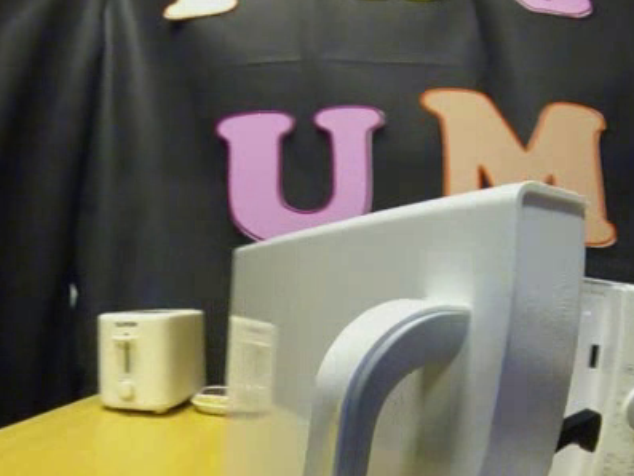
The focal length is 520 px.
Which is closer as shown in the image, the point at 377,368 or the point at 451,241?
the point at 377,368

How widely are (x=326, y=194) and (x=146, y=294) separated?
41.5cm

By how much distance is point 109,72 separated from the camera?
1072mm

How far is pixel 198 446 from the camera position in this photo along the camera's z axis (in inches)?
21.57

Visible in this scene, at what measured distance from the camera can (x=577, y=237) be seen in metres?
0.119

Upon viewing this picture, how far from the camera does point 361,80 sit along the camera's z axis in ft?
3.078

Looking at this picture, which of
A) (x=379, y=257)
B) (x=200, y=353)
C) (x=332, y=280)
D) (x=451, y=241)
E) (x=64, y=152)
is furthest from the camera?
(x=64, y=152)

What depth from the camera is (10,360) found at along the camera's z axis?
0.737m

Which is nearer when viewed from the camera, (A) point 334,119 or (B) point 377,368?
(B) point 377,368

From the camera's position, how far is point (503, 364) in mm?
109

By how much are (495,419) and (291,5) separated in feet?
3.647

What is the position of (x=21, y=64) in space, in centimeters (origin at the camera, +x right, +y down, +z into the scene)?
(-52.4, -42.5, 83.1)

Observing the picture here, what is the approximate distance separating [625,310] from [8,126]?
3.099 feet

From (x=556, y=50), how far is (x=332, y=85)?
18.88 inches

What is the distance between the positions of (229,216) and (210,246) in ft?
0.249

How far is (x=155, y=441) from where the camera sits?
1.792ft

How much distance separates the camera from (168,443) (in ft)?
1.807

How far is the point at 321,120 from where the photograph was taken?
927 millimetres

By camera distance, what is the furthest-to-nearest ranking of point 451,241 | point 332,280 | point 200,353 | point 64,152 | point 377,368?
point 64,152, point 200,353, point 332,280, point 451,241, point 377,368

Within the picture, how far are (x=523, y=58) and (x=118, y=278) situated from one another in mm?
960

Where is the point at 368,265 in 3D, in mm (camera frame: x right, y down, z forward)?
(18, 10, 180)

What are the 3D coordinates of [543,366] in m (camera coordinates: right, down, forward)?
(0.056, 0.031, 0.112)

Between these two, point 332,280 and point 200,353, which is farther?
point 200,353
